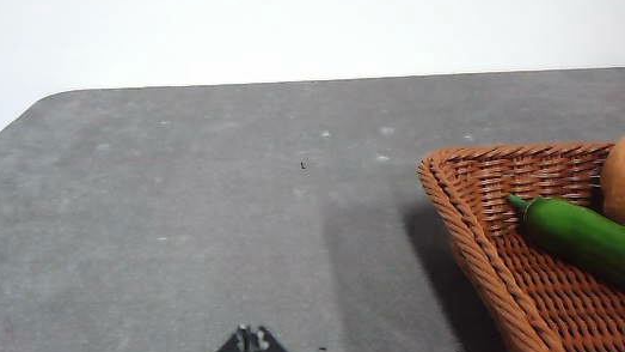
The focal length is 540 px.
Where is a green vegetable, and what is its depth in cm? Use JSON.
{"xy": [562, 228], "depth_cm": 33.0}
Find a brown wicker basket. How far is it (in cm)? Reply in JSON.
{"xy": [559, 317], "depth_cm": 29.7}
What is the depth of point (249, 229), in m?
0.413
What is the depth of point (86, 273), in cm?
37.2
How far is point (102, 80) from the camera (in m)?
0.741
